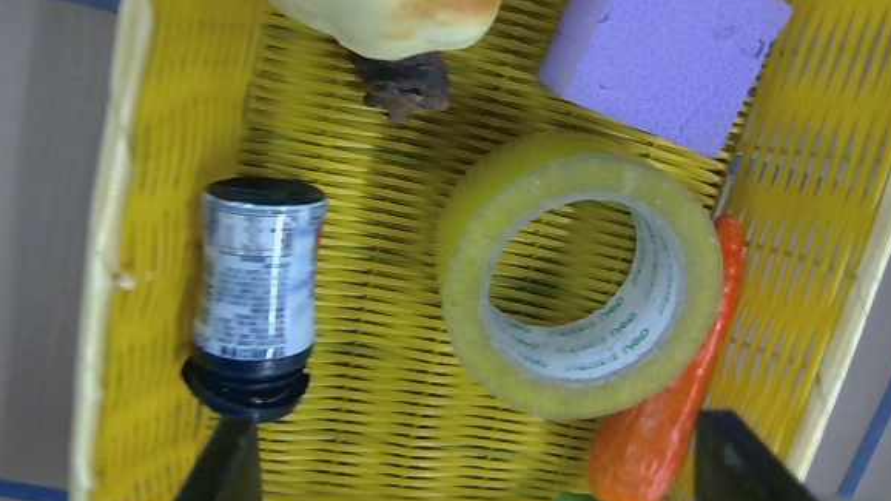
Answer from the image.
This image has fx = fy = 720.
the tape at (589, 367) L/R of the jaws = right
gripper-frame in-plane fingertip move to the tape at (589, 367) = right 5.8 cm, down 3.8 cm
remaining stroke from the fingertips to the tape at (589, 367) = 13.3 cm
